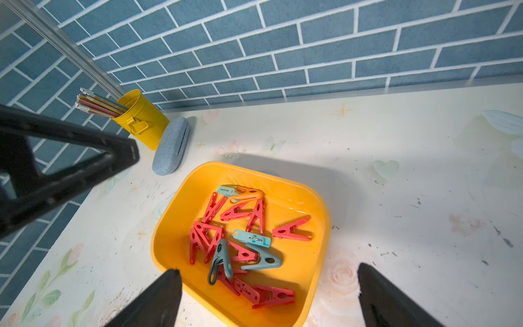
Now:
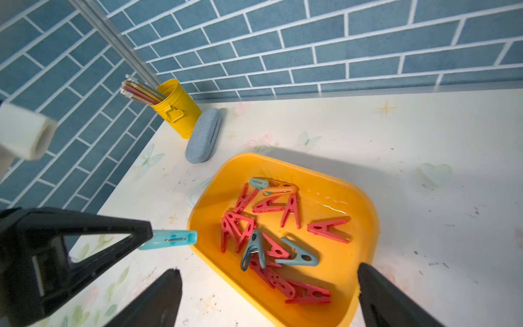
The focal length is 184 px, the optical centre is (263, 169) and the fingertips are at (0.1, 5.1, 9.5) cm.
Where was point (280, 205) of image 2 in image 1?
[247, 212]
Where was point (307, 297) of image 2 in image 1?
[273, 299]
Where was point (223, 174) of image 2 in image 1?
[188, 185]
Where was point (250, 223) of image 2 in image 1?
[218, 232]
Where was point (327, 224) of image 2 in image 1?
[290, 226]
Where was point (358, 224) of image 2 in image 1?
[318, 222]
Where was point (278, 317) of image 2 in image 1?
[242, 325]
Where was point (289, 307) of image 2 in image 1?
[256, 312]
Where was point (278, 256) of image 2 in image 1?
[245, 259]
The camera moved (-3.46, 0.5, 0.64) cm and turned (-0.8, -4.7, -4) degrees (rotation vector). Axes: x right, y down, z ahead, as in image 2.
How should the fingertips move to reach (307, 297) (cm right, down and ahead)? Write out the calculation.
Same point in image 1: (273, 299)
Lens distortion: small
With the camera's turn undone = (273, 299) rotated by (0.8, 4.7, 4) degrees = (279, 297)
Parallax in x = 279 − 307 = -28 px
Pixels from centre = 279 − 263 = 16 px
Depth = (focal length × move right − pixels from centre × move ahead) ÷ parallax = (184 × (-3.46) − 16 × 0.64) ÷ (-28) = (-636.64 − 10.24) ÷ (-28) = -646.88 ÷ (-28) = 23.1 cm
Right of the camera ≈ 5.5 cm
Down from the camera ≈ 14.9 cm
Offset = (right, down, depth) − fingertips = (5.5, 14.9, 23.1) − (0.1, 5.1, 9.5) = (5.4, 9.8, 13.6) cm
If I closed now, would that point be between the fingertips? no
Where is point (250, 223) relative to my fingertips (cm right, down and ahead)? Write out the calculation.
Same point in image 1: (218, 232)
Lens distortion: small
With the camera's turn undone = (218, 232) rotated by (0.8, 4.7, 4) degrees = (230, 225)
Parallax in x = 230 − 250 = -20 px
Pixels from centre = 230 − 263 = -33 px
Depth = (focal length × move right − pixels from centre × move ahead) ÷ parallax = (184 × (-3.46) − (-33) × 0.64) ÷ (-20) = (-636.64 − (-21.12)) ÷ (-20) = -615.52 ÷ (-20) = 30.8 cm
Right of the camera ≈ -2.2 cm
Down from the camera ≈ 8.5 cm
Offset = (right, down, depth) − fingertips = (-2.2, 8.5, 30.8) − (0.1, 5.1, 9.5) = (-2.3, 3.4, 21.3) cm
If I closed now, would that point be between the fingertips? no
